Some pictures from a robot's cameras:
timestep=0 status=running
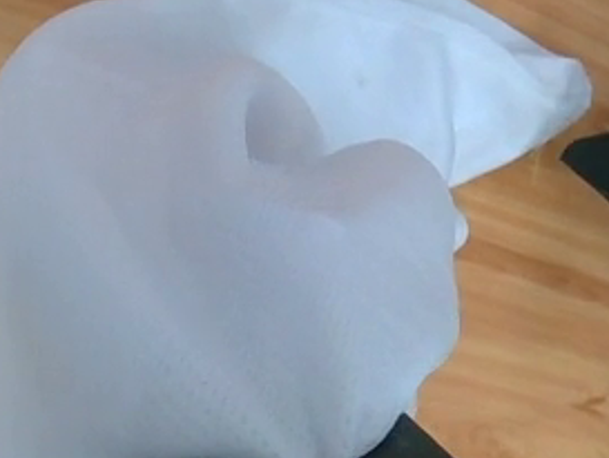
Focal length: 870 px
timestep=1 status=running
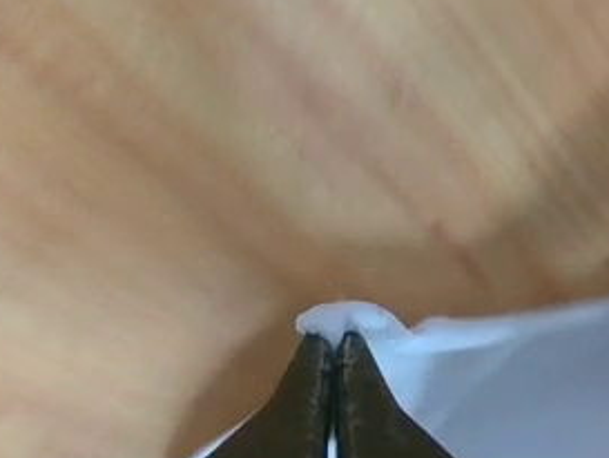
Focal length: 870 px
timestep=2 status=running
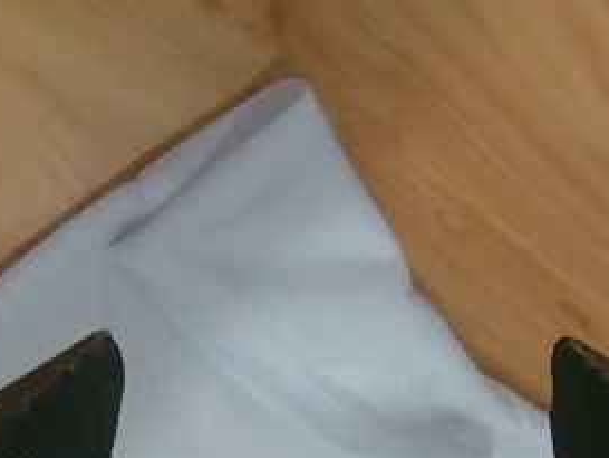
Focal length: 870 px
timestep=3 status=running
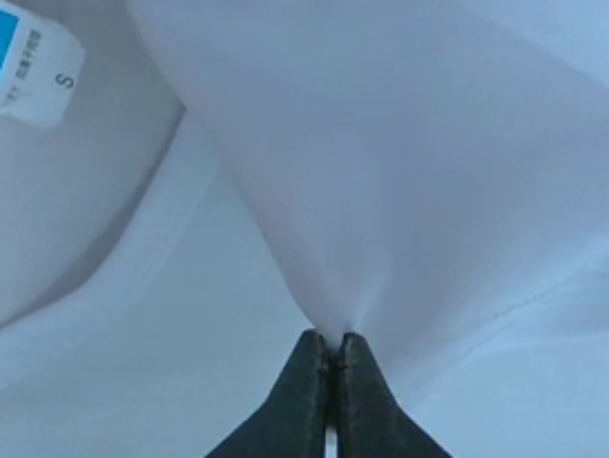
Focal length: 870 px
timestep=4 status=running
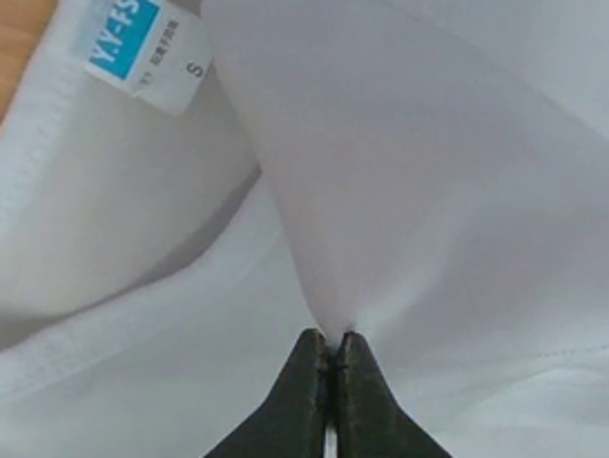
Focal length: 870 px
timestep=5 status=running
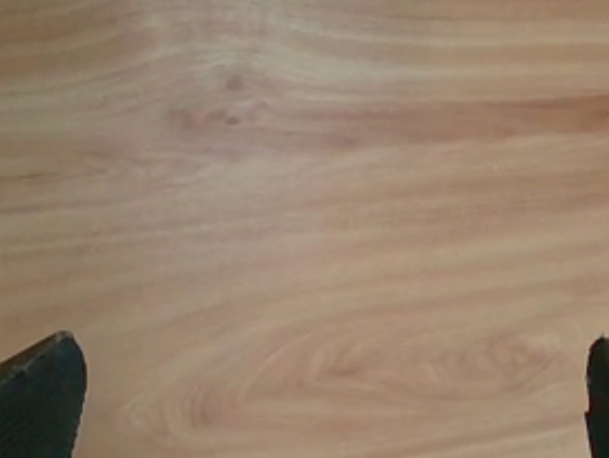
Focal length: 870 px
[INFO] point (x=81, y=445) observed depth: 29.0 cm.
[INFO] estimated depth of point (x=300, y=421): 31.9 cm.
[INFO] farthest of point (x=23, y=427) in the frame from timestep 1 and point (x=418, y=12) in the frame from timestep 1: Point (x=23, y=427) in the frame from timestep 1.
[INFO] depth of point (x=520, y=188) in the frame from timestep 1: 15.5 cm.
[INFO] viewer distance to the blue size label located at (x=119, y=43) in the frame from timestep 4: 21.5 cm.
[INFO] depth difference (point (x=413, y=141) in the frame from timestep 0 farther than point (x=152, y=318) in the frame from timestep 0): 32.0 cm.
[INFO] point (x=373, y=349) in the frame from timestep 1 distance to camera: 16.3 cm.
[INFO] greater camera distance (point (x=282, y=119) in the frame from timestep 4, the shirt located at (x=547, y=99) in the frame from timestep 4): The shirt located at (x=547, y=99) in the frame from timestep 4.
